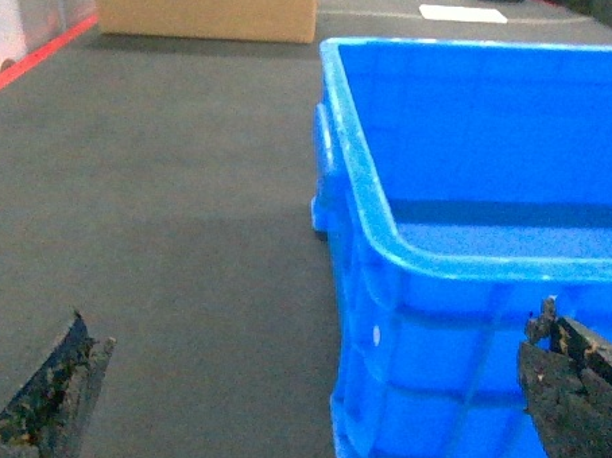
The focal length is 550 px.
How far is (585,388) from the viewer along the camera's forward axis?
0.09 m

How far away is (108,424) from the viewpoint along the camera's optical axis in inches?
10.44

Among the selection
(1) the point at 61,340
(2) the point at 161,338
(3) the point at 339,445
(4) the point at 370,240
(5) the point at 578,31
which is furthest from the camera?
(5) the point at 578,31

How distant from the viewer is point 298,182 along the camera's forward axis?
2.004ft

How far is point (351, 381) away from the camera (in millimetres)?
296

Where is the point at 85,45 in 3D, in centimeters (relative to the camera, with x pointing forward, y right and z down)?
(103.5, -43.2, -36.2)

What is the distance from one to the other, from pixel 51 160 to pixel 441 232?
1.474 ft

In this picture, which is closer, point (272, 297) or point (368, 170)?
point (368, 170)

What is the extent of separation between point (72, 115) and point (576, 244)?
0.65 metres

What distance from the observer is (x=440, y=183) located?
0.55 meters

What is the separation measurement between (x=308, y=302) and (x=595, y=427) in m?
0.35

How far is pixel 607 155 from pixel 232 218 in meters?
0.37

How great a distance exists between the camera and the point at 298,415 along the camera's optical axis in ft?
1.14

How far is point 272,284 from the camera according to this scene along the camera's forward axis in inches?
17.90

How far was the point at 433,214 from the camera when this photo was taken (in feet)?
1.75

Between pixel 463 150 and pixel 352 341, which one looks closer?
pixel 352 341

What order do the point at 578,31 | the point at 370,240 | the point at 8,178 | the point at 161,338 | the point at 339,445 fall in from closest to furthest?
1. the point at 370,240
2. the point at 339,445
3. the point at 161,338
4. the point at 8,178
5. the point at 578,31

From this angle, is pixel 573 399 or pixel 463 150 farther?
pixel 463 150

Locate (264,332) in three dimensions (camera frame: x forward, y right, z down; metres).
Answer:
(0.407, -0.031, 0.077)

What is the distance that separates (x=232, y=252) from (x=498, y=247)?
0.24 metres

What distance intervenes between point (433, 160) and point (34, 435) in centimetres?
49.0

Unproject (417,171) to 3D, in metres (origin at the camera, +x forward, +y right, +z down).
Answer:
(0.537, 0.108, -0.056)

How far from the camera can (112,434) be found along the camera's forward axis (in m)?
0.33
